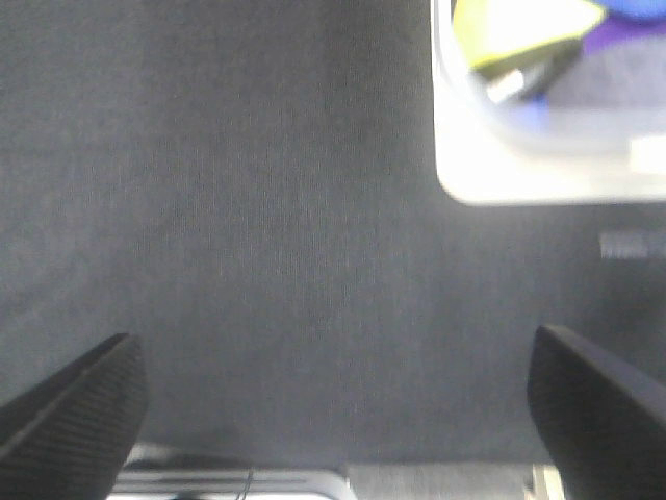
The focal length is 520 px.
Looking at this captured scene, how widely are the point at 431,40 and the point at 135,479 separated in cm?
40.0

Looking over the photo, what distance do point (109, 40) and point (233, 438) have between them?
1.123 ft

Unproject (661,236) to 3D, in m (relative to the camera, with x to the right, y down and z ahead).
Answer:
(0.233, 0.003, 0.374)

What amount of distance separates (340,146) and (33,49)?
284 mm

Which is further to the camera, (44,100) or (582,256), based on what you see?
(44,100)

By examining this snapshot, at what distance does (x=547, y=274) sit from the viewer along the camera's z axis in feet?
1.244

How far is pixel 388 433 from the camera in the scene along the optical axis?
37.2 cm

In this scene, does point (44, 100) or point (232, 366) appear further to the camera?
point (44, 100)

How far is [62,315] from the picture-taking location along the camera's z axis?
1.354 ft

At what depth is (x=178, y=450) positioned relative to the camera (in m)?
0.384

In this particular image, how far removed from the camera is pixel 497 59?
0.397 metres

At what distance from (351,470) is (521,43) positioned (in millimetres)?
338

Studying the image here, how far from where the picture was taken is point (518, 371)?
370 millimetres

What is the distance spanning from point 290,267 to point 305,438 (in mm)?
124

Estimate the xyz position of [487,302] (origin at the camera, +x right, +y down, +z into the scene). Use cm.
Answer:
(11.2, 5.1, 38.0)

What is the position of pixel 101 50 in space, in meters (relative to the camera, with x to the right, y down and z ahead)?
(-0.198, -0.155, 0.449)

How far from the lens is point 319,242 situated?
0.402 m

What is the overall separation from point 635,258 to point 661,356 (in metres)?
0.069

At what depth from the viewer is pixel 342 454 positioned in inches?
14.67

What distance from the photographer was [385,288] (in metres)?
0.390
